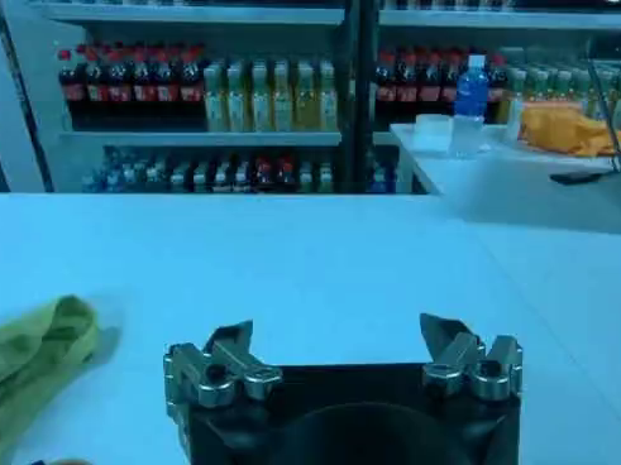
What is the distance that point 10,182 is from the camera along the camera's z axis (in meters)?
2.045

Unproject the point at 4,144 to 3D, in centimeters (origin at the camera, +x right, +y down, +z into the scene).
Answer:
(-140.1, -40.1, 197.5)

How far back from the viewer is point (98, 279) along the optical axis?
483 millimetres

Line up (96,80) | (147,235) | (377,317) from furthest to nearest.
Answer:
(96,80), (147,235), (377,317)

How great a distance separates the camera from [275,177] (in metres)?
1.471

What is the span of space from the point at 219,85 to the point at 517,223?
3.419ft

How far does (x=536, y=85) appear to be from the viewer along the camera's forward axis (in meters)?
1.364

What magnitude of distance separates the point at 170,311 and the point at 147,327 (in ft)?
0.101

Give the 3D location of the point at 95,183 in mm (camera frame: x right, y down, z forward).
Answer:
(-734, -166, 1463)

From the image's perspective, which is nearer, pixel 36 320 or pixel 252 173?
pixel 36 320

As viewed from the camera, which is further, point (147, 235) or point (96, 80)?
point (96, 80)

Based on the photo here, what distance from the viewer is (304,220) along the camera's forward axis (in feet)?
2.079

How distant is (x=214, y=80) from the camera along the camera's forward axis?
1337 mm

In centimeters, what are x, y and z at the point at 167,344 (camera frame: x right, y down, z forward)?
(-12.9, 10.1, 38.2)

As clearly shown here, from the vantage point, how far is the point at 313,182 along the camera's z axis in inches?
58.33

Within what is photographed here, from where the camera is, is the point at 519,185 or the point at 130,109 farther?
the point at 130,109

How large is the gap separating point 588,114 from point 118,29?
1654 millimetres

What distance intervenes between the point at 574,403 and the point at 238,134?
1.222m

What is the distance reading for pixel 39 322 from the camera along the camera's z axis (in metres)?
0.379

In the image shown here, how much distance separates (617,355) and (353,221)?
1.201 feet

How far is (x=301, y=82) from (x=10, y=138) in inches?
58.14

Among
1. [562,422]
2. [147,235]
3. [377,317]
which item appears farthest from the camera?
[147,235]

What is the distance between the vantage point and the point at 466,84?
0.866 meters
